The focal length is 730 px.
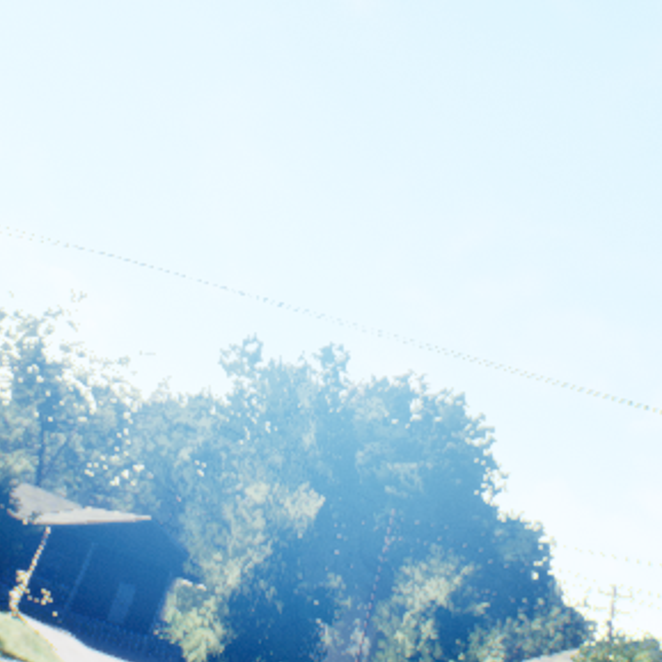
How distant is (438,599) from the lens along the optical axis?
71.0 feet

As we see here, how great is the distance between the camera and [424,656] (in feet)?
69.0

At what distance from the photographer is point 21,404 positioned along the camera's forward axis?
2851 inches

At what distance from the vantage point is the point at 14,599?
37430mm

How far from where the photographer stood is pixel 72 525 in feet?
125

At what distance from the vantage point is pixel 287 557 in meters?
18.3

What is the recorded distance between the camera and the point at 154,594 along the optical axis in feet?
152

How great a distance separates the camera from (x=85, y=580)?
4374 centimetres

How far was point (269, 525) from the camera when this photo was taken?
1818 centimetres
